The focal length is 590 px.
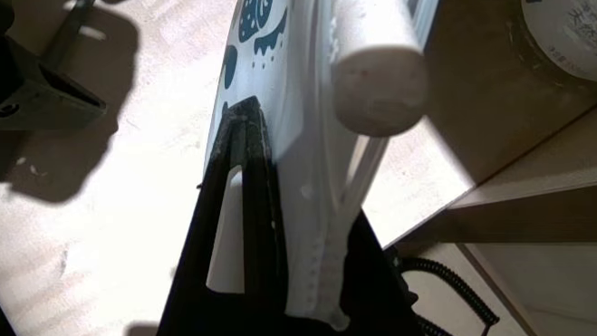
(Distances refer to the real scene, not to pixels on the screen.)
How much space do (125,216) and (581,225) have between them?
17.1 centimetres

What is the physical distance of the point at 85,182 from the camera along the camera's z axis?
25.1 centimetres

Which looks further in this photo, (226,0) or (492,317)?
(492,317)

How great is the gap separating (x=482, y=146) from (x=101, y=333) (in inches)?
7.33

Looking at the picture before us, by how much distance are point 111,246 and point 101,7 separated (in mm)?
110

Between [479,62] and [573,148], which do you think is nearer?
[573,148]

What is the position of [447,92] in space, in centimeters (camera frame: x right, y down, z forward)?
(6.6, -3.5, 27.6)

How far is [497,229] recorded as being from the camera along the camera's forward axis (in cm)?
23.4

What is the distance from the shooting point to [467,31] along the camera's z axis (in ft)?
0.921

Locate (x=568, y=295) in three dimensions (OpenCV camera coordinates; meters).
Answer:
(0.355, 0.168, 0.848)

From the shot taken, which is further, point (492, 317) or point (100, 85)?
point (492, 317)

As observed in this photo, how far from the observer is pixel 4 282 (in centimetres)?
24.5

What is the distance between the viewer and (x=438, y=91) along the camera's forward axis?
27.6 centimetres

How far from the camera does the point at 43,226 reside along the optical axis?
0.809ft

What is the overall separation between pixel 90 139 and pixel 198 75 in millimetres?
57

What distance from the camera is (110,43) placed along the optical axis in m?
0.259

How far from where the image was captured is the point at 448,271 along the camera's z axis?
1.054m
